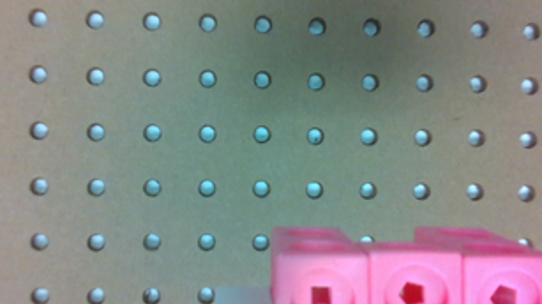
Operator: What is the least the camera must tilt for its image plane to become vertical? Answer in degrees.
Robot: 86
